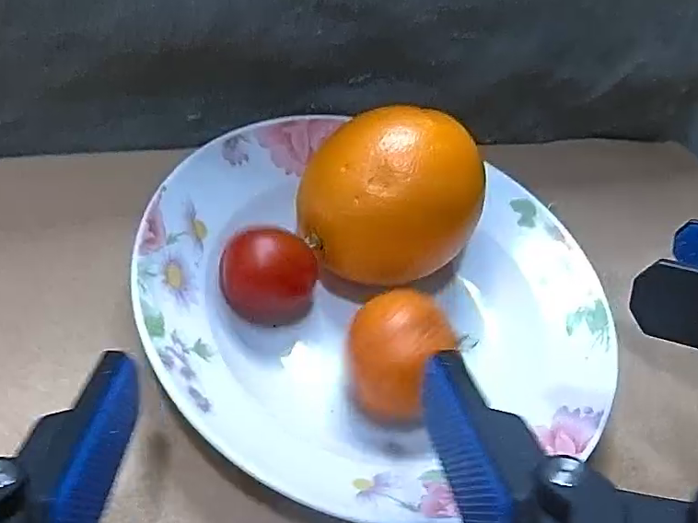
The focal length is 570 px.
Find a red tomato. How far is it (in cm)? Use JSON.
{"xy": [269, 269], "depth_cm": 18.8}
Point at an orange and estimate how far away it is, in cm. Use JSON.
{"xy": [391, 194], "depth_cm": 18.4}
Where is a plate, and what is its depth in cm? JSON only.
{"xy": [524, 302], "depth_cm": 21.4}
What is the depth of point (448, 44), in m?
0.264
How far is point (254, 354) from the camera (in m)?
0.184
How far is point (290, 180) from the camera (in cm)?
23.6
